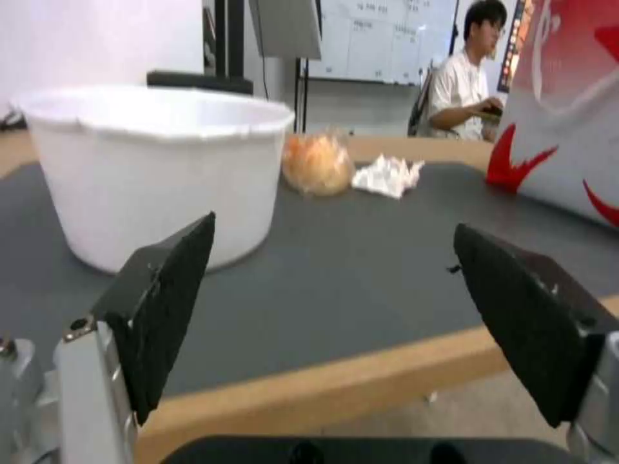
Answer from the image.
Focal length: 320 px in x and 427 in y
nearer the camera? the spot at pixel (562, 65) or the spot at pixel (382, 70)
Reply in plain English. Going with the spot at pixel (562, 65).
Which is closer to where the photo was taken from, the spot at pixel (485, 356) or the spot at pixel (486, 396)? Reply in plain English. Closer: the spot at pixel (485, 356)
Which is nearest the camera out of the spot at pixel (176, 19) and the spot at pixel (86, 231)? Reply in plain English. The spot at pixel (86, 231) is closer to the camera.
The spot at pixel (176, 19) from the spot at pixel (382, 70), distance? I need it in cm. Reply in plain English. Close to 264.3 cm.
How far away from the viewer does the spot at pixel (544, 207) sit? I need it in cm. Reply in plain English. 47.2 cm or so.
How far is the spot at pixel (562, 65) from the spot at pixel (544, 207)? I need it in cm. Reply in plain English. Roughly 15.4 cm in a straight line.
Between the spot at pixel (486, 396) and the spot at pixel (485, 356), how far is it? I need it in cm. Reply in plain English. I get 128.9 cm.
